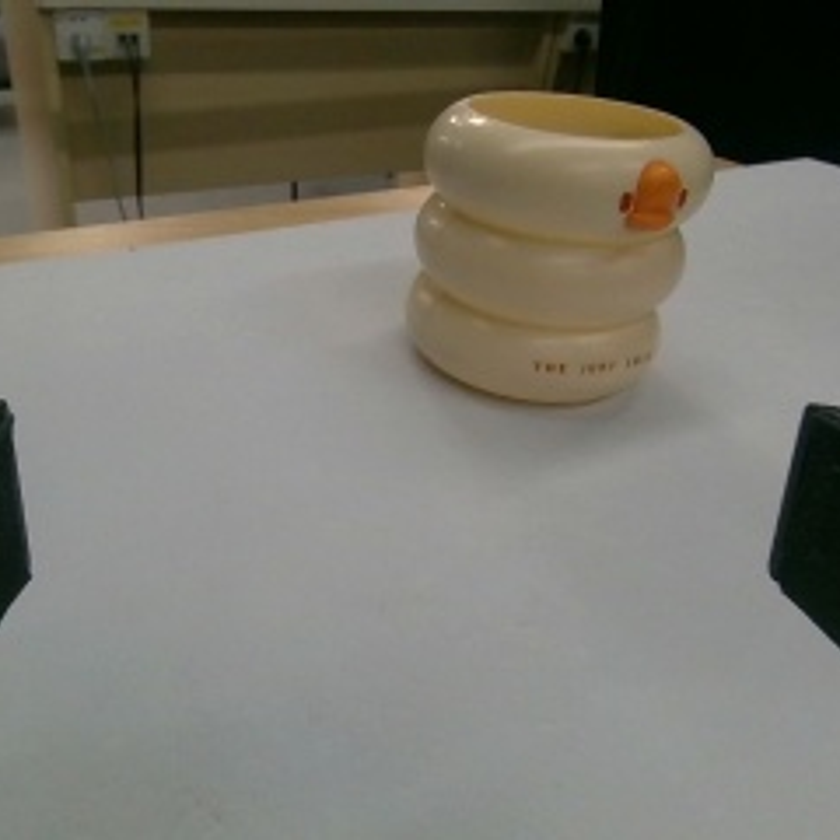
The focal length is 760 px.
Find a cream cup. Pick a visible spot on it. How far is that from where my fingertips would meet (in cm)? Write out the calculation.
Where the fingertips would meet: pixel (387, 463), depth ~ 11.2 cm
Cream cup: pixel (558, 166), depth ~ 24.2 cm
Forward = object depth - fingertip depth = 24.2 - 11.2 = 13.0 cm
Right of the fingertips ~ 6.7 cm
Down from the fingertips ~ -8.7 cm
Distance = sqrt(forward**2 + right**2 + down**2) = sqrt(13.0**2 + 6.7**2 + (-8.7)**2) = 17.0 cm
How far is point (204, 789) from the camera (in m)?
0.160
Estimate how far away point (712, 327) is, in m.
0.362
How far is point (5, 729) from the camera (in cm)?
16.9
